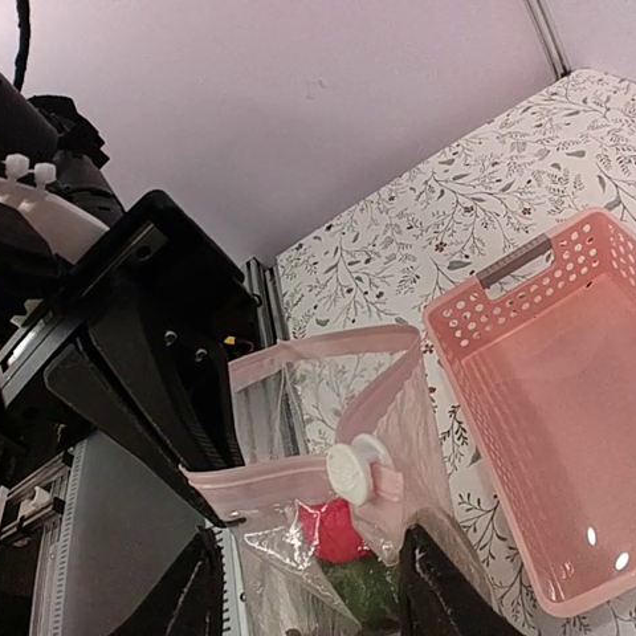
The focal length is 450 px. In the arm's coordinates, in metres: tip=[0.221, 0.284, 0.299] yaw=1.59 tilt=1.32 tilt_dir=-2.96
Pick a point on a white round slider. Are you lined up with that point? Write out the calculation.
White round slider: at (357, 467)
Where the gripper would land, going straight down: (519, 625)
Gap right in the picture ≈ 0.012 m (measured in the arm's xy plane; from this camera angle, the point appears left of the landing spot)
Gap up in the picture ≈ 0.018 m
Picture right, in the arm's axes = (cos(yaw), sin(yaw)) = (cos(1.59), sin(1.59)) = (-0.019, 1.000)
Picture up, in the arm's axes = (-sin(yaw), cos(yaw)) = (-1.000, -0.019)
Move = gap right × picture right + gap up × picture up = 0.012 × (-0.019, 1.000) + 0.018 × (-1.000, -0.019) = (-0.018, 0.012) m
New position = tip + move = (0.221, 0.284) + (-0.018, 0.012) = (0.203, 0.296) m
Distance to move = √((-0.018)² + 0.012²) = 0.022 m
Lined up (within 0.02 m)? 0.022 ≥ 0.02, so no
